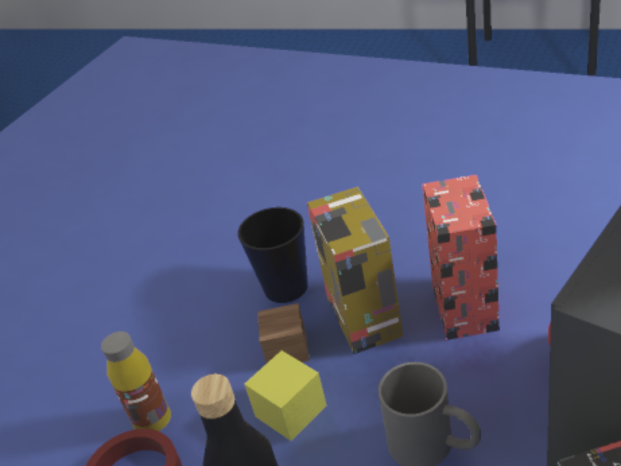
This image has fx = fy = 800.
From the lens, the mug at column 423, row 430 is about 30.3 inches away.
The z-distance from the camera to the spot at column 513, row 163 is 46.4 inches.
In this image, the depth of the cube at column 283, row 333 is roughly 36.4 inches.
